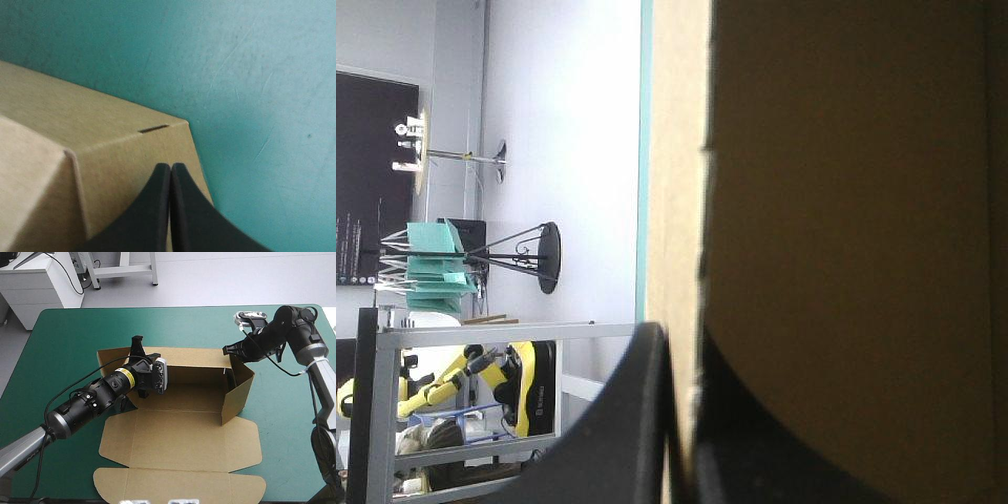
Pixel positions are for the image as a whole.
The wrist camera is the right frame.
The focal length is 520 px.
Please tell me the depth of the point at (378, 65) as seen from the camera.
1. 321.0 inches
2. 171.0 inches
2. 171.0 inches

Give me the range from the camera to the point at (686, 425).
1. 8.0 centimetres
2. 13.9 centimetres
1. 8.0 centimetres

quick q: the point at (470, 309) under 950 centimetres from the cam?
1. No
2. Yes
2. Yes

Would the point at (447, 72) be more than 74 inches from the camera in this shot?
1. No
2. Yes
2. Yes

